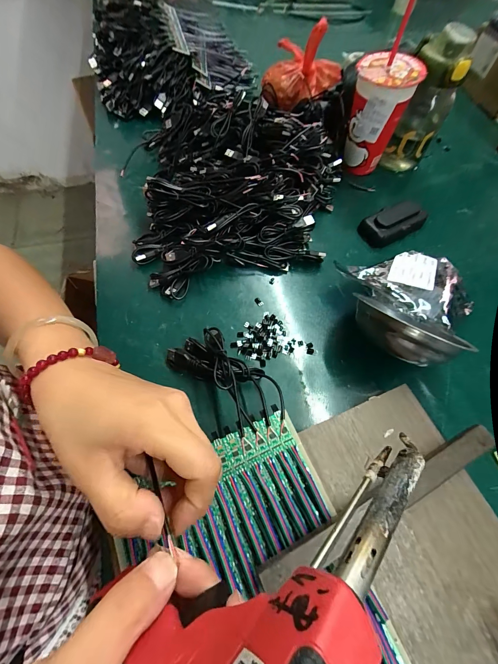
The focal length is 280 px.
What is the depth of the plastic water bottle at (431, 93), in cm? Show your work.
Endpoints: (455, 21), (405, 171)
Actual span ≈ 25.2 cm
Span in the image = √((455 - 405)² + (171 - 21)²) = 158 px
Distance = focal length · actual span / span in the image = 280 · 25.2 / 158 = 44.7 cm
